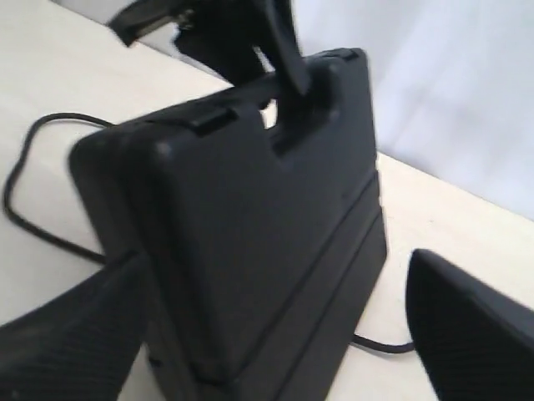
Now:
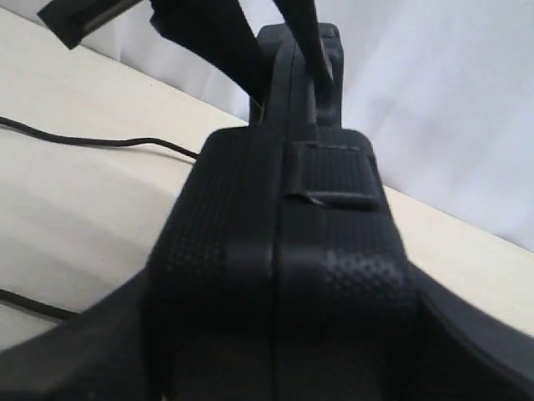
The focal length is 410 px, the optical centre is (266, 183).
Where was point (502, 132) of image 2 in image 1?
[530, 120]
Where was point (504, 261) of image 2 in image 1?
out of view
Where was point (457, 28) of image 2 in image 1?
[482, 23]
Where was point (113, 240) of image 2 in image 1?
hidden
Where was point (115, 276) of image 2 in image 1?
hidden
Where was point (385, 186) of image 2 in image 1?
[417, 172]
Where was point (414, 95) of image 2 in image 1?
[442, 86]
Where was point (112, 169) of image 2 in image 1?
hidden
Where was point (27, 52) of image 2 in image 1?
[105, 54]
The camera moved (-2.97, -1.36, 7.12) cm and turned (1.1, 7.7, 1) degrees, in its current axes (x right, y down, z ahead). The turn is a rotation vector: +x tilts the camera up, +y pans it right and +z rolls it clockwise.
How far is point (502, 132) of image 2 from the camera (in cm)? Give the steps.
Match in image 1: (530, 120)
Lens distortion: small
Without the rotation = (530, 120) rotated by (-1.1, -7.7, -1) degrees = (456, 128)
Disparity in x = 456 − 502 = -46 px
Pixels from centre = 456 − 266 = 190 px
Depth = (focal length × move right − pixels from centre × move ahead) ÷ disparity = (410 × (-2.97) − 190 × 7.12) ÷ (-46) = (-1217.7 − 1352.8) ÷ (-46) = -2570.5 ÷ (-46) = 55.9 cm
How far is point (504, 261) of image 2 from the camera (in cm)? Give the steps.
Match in image 1: out of view, so can't triangulate
Depth by eye ≈ 59.5 cm
